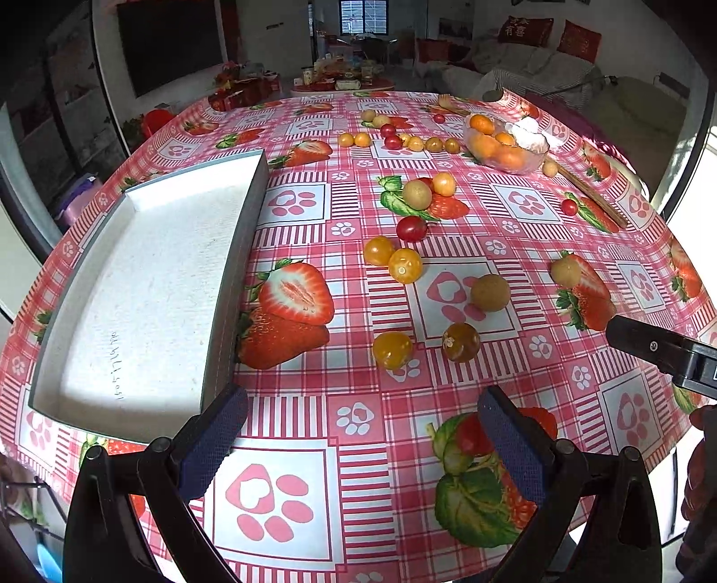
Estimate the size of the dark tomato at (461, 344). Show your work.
Physical span ≈ 2.2 cm
Endpoints: (461, 322), (461, 363)
Span in pixels = 363 - 322 = 41 px
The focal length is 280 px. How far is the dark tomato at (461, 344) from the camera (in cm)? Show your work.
Depth = focal length × physical span / span in pixels = 280 × 2.2 / 41 = 15.0 cm
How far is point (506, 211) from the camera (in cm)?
24.1
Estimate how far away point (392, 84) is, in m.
1.447
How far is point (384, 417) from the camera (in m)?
0.137
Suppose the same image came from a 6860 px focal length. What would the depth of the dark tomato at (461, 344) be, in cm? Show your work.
Depth = focal length × physical span / span in pixels = 6860 × 2.2 / 41 = 368.1 cm
